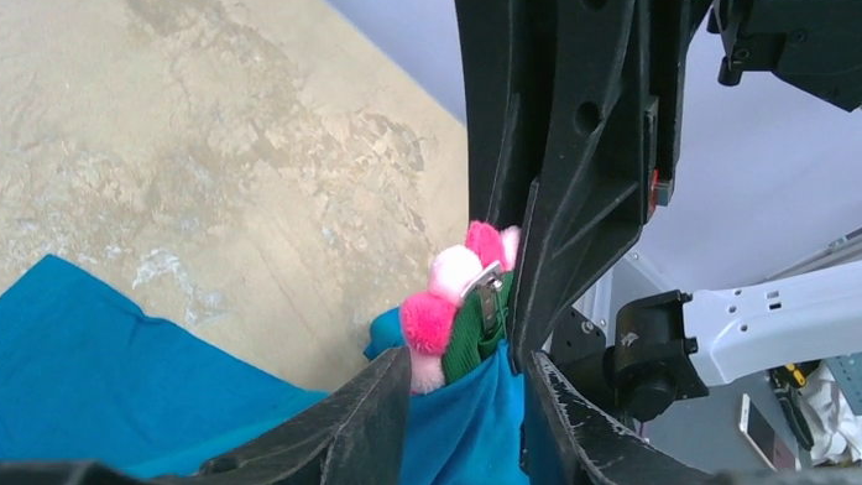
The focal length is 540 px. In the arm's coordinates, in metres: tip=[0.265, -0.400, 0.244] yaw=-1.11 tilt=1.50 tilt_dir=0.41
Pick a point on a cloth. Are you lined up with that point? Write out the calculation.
Cloth: at (94, 384)
Where the gripper would land if lowered vertically: (451, 369)
Error right in the picture ≈ -0.078 m
Error up in the picture ≈ 0.049 m (as if seen from straight overhead; perspective puts the point's pixel below the landing spot)
Picture right, in the arm's axes = (cos(yaw), sin(yaw)) = (cos(-1.11), sin(-1.11)) = (0.445, -0.896)
Picture up, in the arm's axes = (-sin(yaw), cos(yaw)) = (0.896, 0.445)
Move = error right × picture right + error up × picture up = -0.078 × (0.445, -0.896) + 0.049 × (0.896, 0.445) = (0.009, 0.092) m
Target = tip + move = (0.265, -0.400) + (0.009, 0.092) = (0.274, -0.308) m
Length of the move = √(0.009² + 0.092²) = 0.092 m
Lined up (within 0.02 m)? 0.092 ≥ 0.02, so no
